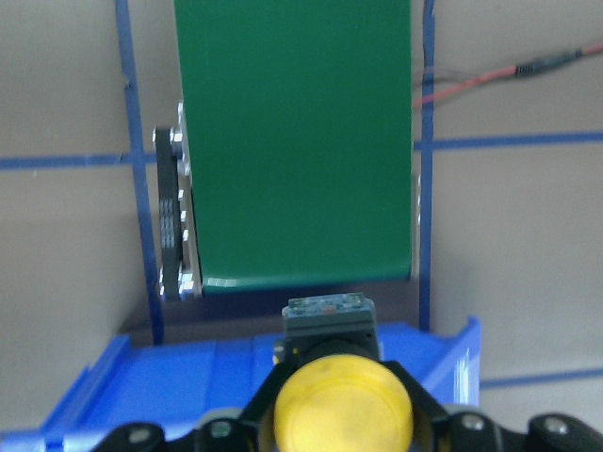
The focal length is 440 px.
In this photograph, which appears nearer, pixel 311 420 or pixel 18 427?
pixel 311 420

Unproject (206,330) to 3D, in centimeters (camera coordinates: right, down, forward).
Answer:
(-8.4, 9.1, 38.2)

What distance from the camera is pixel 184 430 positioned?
251mm

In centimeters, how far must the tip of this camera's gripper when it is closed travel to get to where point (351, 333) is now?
2.4

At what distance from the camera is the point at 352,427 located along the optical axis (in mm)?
112

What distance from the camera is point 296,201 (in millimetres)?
299

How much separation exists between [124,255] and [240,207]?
0.132m

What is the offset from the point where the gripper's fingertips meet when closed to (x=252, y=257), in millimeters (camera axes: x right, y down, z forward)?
(-47, -36, 141)

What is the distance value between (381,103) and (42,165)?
0.866ft

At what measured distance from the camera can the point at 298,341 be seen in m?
0.175

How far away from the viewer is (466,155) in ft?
1.237

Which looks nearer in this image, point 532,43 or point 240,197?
point 240,197

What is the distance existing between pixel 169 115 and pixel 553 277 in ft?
1.216

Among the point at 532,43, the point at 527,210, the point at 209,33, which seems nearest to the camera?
the point at 209,33

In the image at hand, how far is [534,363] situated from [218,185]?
349mm

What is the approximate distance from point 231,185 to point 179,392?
0.147m

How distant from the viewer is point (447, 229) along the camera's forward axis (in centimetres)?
38.8

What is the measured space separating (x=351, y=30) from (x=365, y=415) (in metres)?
0.243

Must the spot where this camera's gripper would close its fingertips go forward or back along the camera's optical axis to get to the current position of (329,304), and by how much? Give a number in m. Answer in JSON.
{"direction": "forward", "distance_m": 0.034}

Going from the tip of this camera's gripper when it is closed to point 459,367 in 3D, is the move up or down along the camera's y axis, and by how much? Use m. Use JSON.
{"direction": "down", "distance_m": 0.051}

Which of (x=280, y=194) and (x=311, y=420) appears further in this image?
(x=280, y=194)

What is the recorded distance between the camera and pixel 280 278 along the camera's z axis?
307 millimetres

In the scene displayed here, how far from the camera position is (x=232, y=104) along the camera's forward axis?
28.2 cm

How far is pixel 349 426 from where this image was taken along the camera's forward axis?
0.112 meters

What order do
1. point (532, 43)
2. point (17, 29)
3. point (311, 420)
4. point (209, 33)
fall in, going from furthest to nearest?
point (532, 43) → point (17, 29) → point (209, 33) → point (311, 420)

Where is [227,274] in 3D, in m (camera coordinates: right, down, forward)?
(-0.052, 0.033, 0.302)

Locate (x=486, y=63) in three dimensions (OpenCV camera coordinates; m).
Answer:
(0.152, -0.135, 0.364)
